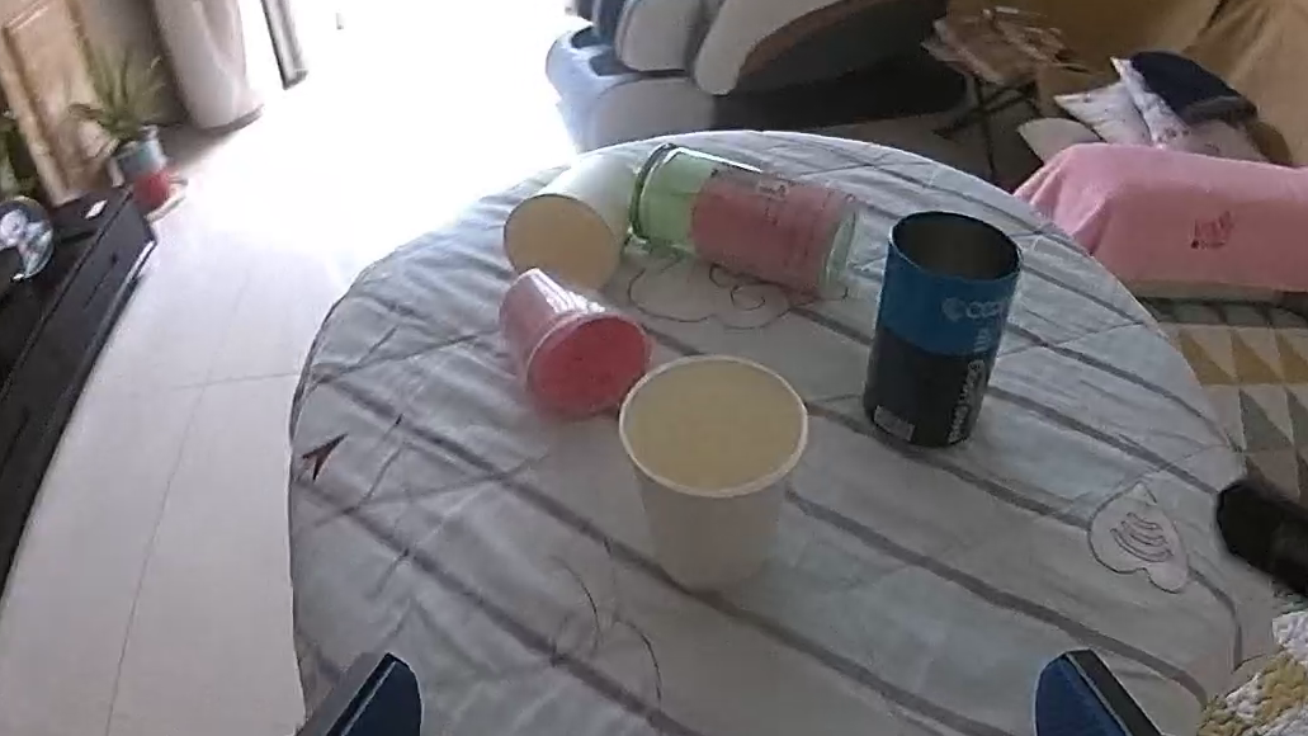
**Question:** Tell me if the blue can would slide into a 0.03 m opening without touching the sides.
**Answer:** No

**Question:** What's the z-distance of the white paper cup seen at (714, 434) from the camera?
**Answer:** Approximately 0.314 m

**Question:** Please determine how far apart the pink cup seen at (574, 349) and the pink blanket seen at (1152, 211) are.
**Answer:** Approximately 0.860 m

**Question:** Distance of the blue can seen at (954, 349) relative to the white paper cup seen at (714, 434)?
**Answer:** Approximately 0.123 m

**Question:** the depth at the blue can?
**Answer:** Approximately 0.351 m

